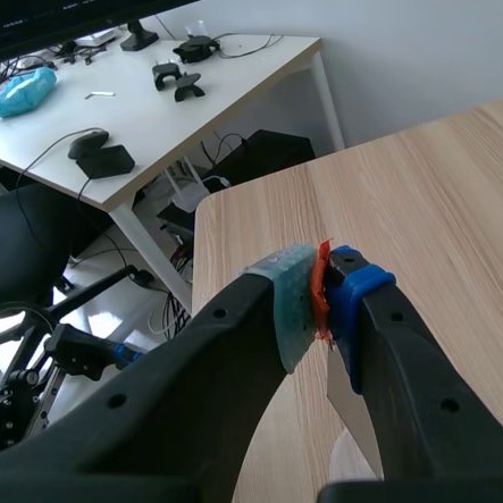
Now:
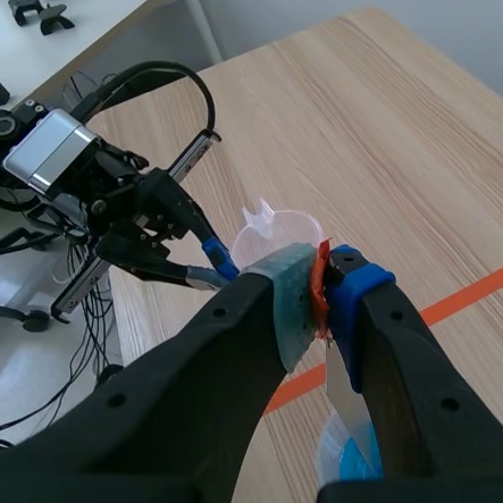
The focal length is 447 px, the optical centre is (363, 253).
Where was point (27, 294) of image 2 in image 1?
[126, 330]
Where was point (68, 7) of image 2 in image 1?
[202, 76]
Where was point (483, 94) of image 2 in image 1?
out of view
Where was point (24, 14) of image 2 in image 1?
[163, 79]
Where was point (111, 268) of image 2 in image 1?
hidden
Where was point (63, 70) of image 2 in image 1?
[184, 143]
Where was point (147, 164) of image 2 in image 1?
hidden
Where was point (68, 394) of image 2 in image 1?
hidden
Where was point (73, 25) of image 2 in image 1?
[203, 93]
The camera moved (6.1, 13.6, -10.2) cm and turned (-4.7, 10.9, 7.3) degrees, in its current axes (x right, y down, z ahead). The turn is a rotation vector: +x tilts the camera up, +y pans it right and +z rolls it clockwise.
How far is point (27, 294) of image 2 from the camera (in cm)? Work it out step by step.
In image 1: (126, 330)
Lens distortion: too large to triangulate
Estimated depth ≈ 149.8 cm
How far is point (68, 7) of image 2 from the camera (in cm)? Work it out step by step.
In image 1: (202, 76)
Lens distortion: too large to triangulate
Estimated depth ≈ 109.1 cm
